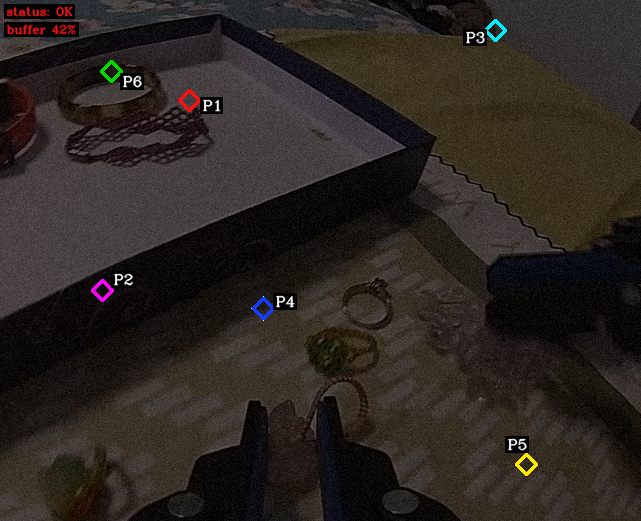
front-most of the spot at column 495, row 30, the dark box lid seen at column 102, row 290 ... the dark box lid seen at column 102, row 290
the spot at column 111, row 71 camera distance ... 10 inches
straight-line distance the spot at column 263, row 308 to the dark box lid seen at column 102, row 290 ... 2 inches
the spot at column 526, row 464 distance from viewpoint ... 5 inches
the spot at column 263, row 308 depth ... 6 inches
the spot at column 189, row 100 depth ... 10 inches
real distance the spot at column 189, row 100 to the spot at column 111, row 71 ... 2 inches
